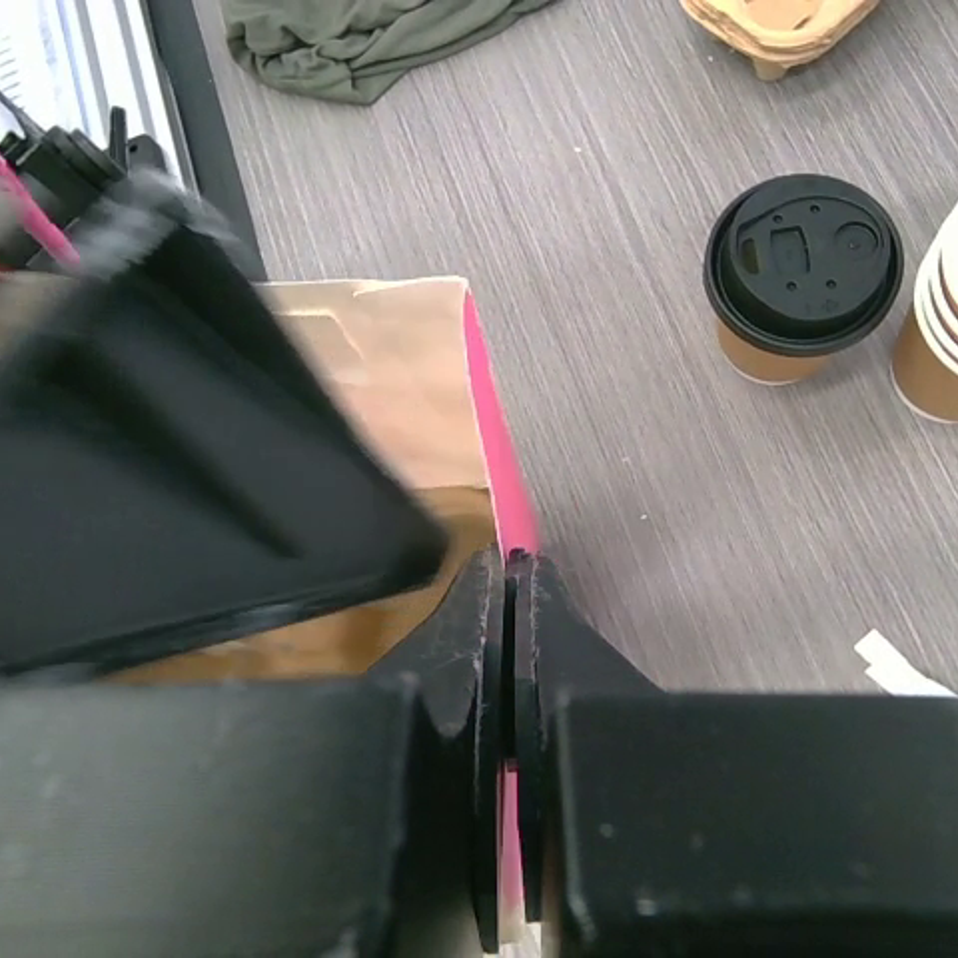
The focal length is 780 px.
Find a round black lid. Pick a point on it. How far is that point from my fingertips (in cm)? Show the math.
Where the fingertips would meet: at (515, 572), depth ≈ 14.9 cm
Round black lid: at (803, 264), depth ≈ 35.1 cm
Forward = object depth - fingertip depth = 35.1 - 14.9 = 20.2 cm
Right of the fingertips ≈ 12.6 cm
Down from the fingertips ≈ -11.4 cm
Total distance = √(forward² + right² + down²) = √(20.2² + 12.6² + (-11.4)²) = 26.4 cm
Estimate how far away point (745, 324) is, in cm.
35.9
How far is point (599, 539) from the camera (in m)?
0.44
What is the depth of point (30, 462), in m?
0.10
